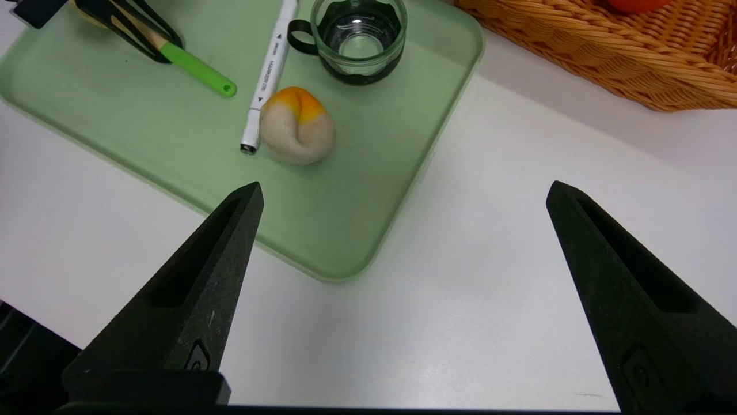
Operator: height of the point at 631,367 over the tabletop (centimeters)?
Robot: approx. 23.3cm
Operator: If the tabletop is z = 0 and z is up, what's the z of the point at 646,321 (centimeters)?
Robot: approx. 24.0cm
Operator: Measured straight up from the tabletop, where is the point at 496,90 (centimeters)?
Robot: approx. 0.0cm
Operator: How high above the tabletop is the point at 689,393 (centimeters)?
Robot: approx. 24.7cm
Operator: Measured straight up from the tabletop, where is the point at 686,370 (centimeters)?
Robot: approx. 24.8cm
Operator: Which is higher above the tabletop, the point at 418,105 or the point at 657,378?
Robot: the point at 657,378
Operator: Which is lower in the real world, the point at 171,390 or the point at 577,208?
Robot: the point at 577,208
